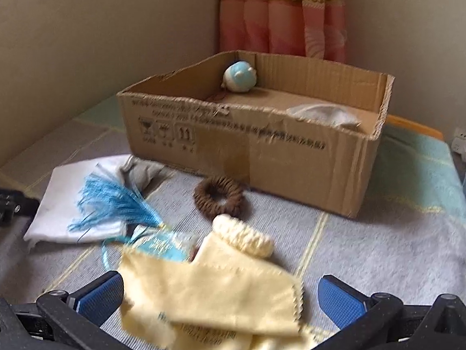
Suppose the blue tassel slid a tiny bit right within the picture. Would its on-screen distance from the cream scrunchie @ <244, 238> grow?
no
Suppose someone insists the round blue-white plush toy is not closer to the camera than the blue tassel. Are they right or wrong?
right
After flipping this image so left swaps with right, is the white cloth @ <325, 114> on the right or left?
left
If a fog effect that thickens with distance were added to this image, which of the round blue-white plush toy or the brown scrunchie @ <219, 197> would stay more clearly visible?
the brown scrunchie
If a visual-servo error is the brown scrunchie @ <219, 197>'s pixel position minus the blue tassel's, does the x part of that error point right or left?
right
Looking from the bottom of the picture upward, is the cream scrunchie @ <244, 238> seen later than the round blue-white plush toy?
no
